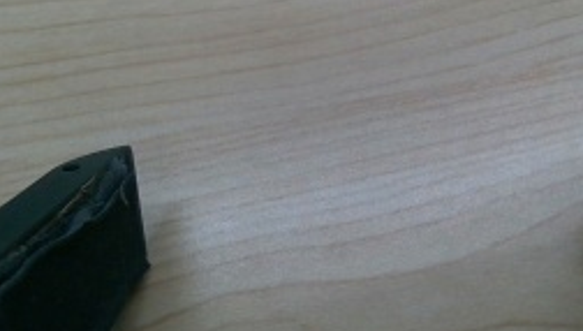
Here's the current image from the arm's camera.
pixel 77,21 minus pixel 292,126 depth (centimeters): 2
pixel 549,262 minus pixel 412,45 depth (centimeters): -3
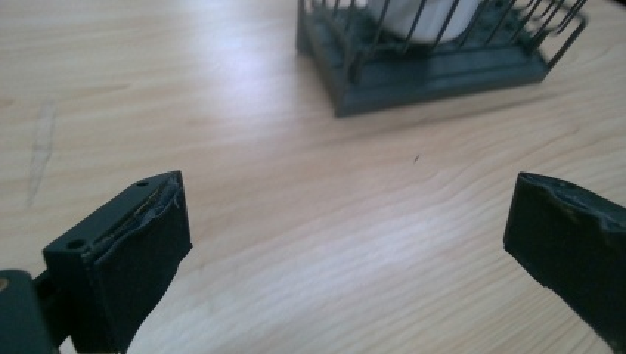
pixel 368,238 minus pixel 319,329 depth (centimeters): 4
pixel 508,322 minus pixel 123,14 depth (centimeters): -15
